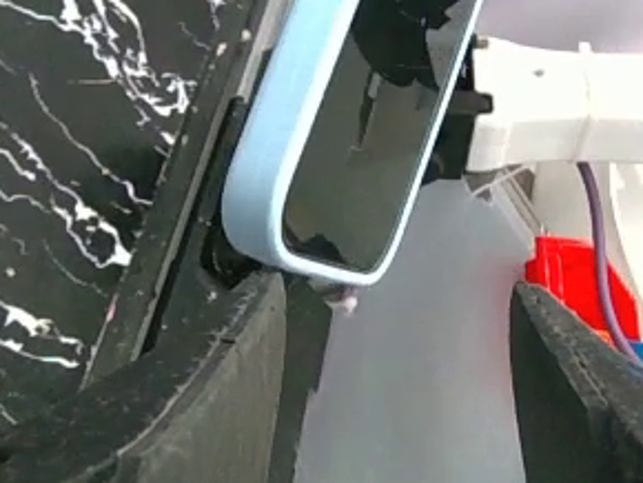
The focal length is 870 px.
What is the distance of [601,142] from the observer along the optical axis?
47.9cm

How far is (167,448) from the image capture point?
0.079m

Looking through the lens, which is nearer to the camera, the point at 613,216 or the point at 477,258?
the point at 477,258

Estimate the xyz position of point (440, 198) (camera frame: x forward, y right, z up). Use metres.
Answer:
(0.787, 0.109, 0.040)

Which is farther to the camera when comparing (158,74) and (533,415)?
(158,74)

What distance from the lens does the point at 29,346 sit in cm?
37.5

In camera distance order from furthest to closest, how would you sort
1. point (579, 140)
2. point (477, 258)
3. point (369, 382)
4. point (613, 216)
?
point (613, 216) → point (477, 258) → point (369, 382) → point (579, 140)

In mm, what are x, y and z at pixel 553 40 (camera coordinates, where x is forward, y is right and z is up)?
(805, 222, 192)

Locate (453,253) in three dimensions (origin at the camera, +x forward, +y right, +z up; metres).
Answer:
(0.778, 0.120, -0.011)

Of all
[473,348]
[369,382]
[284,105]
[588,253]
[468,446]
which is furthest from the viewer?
[588,253]

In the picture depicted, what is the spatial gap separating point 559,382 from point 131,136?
0.392 meters

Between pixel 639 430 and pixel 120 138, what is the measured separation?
0.403 metres

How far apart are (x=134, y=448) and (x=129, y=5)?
44.5 cm

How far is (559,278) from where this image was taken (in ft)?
2.919

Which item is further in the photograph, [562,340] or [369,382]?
[369,382]

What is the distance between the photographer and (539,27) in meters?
0.793

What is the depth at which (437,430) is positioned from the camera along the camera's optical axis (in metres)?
0.660

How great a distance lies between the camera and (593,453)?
80 mm

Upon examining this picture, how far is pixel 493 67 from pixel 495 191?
45.2 centimetres

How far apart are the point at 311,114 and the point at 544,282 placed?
774mm

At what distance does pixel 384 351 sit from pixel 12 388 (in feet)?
1.029

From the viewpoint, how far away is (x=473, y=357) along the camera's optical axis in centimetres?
75.0

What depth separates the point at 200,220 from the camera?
1.606 ft
